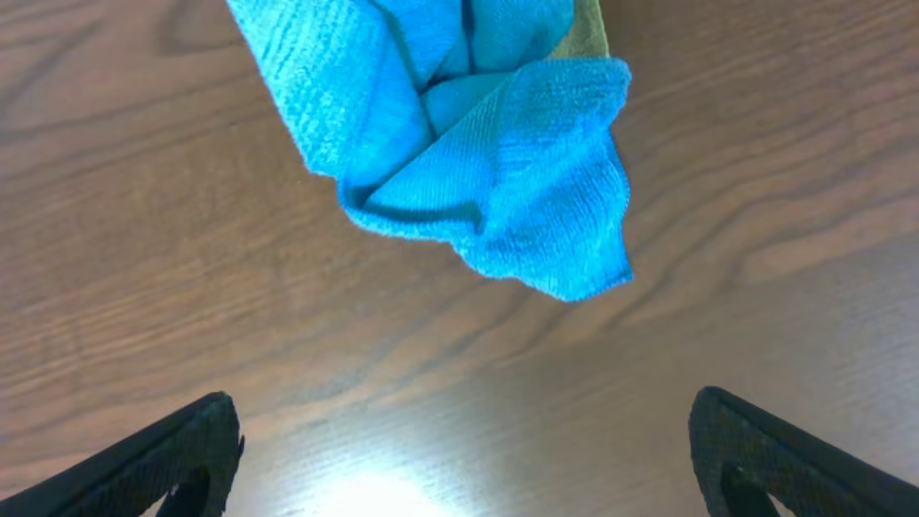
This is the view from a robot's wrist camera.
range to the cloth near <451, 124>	20.9 centimeters
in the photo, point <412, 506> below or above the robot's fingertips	below
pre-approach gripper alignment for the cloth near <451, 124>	0.3 centimeters to the left / 3.8 centimeters up
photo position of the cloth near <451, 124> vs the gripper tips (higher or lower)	higher
